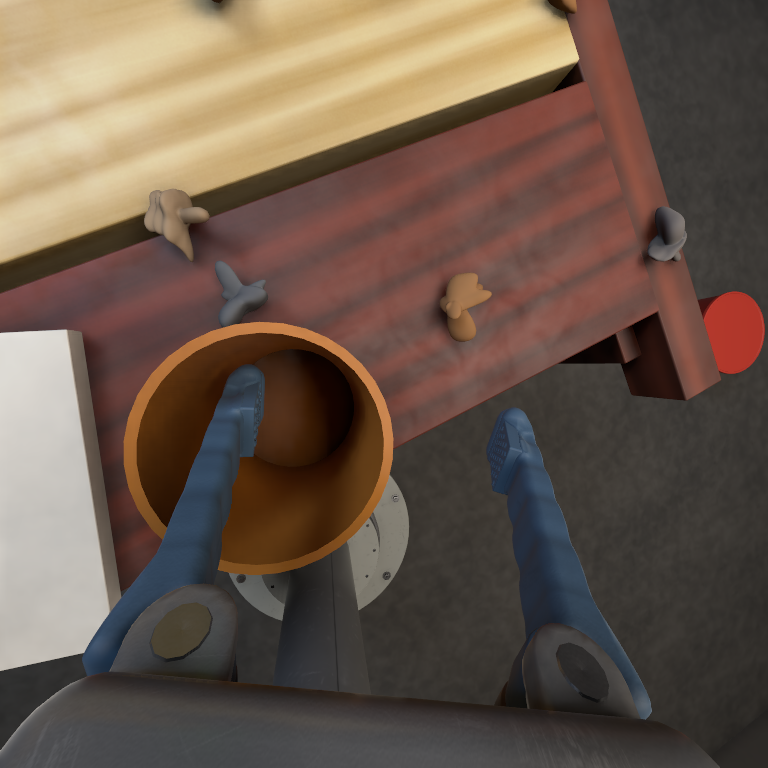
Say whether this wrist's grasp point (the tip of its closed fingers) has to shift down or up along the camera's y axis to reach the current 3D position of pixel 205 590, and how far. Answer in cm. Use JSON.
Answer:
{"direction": "down", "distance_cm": 2.6}

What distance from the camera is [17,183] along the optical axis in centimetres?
20.7

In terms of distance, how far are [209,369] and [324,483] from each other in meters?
0.093

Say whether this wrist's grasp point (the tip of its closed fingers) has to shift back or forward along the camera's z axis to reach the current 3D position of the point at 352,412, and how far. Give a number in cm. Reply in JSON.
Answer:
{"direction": "forward", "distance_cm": 7.3}

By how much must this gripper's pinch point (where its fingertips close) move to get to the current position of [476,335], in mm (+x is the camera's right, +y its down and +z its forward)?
(82, -57, 99)

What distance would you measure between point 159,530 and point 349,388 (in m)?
0.152

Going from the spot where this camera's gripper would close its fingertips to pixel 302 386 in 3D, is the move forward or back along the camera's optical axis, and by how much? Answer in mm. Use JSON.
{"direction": "forward", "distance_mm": 64}

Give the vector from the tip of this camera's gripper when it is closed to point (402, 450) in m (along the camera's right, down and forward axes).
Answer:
(0.061, 0.199, 0.845)

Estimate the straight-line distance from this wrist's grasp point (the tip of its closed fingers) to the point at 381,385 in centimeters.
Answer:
8.6

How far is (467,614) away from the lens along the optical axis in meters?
1.101

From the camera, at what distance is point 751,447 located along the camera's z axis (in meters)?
1.310

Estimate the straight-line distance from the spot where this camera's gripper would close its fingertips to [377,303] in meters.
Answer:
0.114

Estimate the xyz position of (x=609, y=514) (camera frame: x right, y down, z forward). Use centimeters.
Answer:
(84.7, 49.0, 119.2)

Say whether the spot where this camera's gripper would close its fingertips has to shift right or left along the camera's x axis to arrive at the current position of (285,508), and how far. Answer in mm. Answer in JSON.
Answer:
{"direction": "left", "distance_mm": 52}

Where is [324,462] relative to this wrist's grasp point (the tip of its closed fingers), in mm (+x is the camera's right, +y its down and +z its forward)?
(-43, 43, 60)

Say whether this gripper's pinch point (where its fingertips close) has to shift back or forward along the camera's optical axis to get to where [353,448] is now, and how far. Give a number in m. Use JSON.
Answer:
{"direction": "forward", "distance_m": 0.029}

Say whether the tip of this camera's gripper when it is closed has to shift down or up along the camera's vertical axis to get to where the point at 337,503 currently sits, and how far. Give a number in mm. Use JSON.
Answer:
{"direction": "down", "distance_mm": 44}

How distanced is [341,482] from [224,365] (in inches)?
3.55

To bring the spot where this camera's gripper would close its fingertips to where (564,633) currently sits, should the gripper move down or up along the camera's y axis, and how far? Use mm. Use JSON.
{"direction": "down", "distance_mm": 38}

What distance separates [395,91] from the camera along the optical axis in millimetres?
250
